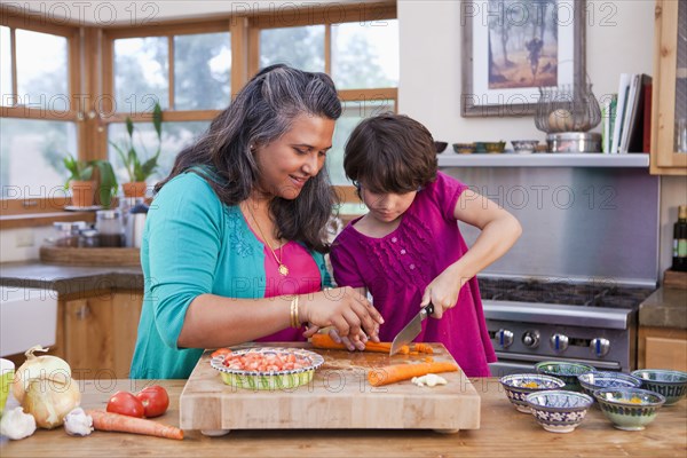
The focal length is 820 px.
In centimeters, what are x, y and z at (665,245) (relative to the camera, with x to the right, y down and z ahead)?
(137, 7, 348)

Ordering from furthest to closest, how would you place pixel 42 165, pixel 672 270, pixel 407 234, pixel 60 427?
pixel 42 165 > pixel 672 270 > pixel 407 234 > pixel 60 427

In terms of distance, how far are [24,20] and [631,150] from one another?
2962 millimetres

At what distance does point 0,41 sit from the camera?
3979mm

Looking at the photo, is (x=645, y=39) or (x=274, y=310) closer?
(x=274, y=310)

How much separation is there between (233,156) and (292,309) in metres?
0.40

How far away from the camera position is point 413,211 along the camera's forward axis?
2189mm

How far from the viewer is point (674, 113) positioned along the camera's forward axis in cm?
309

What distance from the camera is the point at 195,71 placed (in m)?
4.40

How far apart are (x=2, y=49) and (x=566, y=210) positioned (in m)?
2.79

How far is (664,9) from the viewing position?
304cm

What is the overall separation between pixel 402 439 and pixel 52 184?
334cm

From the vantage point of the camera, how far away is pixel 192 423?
1.43m

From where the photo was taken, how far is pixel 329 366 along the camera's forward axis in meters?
1.65

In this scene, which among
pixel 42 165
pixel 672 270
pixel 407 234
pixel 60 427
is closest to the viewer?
pixel 60 427

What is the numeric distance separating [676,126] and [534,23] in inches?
31.5

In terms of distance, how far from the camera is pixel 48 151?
4.32 meters

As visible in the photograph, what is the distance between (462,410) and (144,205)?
9.88 feet

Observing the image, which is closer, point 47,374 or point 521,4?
point 47,374

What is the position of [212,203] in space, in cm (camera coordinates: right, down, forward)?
(-28, -6, 177)

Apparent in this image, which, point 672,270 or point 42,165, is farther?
point 42,165

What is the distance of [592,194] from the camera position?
141 inches

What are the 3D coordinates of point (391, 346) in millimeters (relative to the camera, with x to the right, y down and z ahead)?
(103, 255, 1783)
